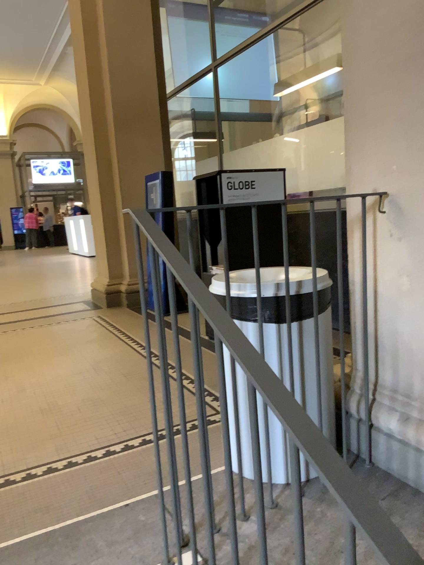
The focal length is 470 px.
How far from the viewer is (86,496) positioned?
1690mm

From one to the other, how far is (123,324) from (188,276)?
368 centimetres

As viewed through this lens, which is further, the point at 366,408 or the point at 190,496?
the point at 366,408

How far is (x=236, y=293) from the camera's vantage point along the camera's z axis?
5.41 feet

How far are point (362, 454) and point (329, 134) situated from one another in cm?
262

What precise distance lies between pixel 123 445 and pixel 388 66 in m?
1.79

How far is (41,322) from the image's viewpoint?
4734mm

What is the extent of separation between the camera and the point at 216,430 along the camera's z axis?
6.87 feet

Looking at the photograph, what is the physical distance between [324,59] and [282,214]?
2164 mm

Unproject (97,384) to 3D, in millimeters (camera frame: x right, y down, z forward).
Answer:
(-700, 624, 2857)

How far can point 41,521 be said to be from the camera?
1.58 meters

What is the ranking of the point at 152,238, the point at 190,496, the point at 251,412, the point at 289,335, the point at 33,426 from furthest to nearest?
the point at 33,426 → the point at 289,335 → the point at 251,412 → the point at 190,496 → the point at 152,238

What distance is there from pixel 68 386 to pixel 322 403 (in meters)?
1.71

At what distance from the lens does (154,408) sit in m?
1.25

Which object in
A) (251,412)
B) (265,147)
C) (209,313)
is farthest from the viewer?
(265,147)

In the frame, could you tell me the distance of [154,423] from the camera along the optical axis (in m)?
1.22

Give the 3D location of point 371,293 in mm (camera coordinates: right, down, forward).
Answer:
(598, 48, 1786)

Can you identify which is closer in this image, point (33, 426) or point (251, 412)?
point (251, 412)

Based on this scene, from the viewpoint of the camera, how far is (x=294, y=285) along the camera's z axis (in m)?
1.64

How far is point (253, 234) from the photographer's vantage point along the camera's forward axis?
2.99 metres

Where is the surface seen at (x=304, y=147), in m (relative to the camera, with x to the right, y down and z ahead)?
(0.74, -1.08, 3.83)

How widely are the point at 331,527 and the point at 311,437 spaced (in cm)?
102

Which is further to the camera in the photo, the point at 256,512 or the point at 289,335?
the point at 289,335
